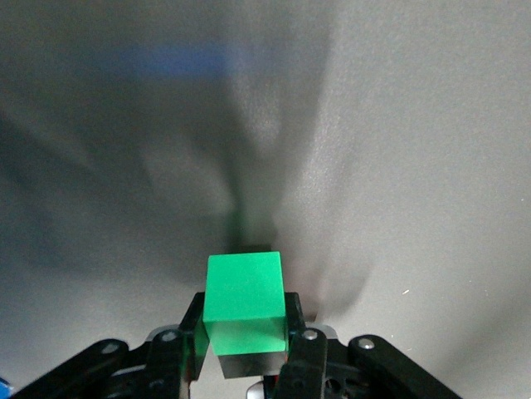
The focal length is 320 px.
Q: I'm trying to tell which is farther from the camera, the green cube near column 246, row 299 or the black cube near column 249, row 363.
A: I think the black cube.
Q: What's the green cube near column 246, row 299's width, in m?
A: Around 0.033 m across.
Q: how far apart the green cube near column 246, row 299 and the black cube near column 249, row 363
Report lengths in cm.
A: My estimate is 4.4 cm.
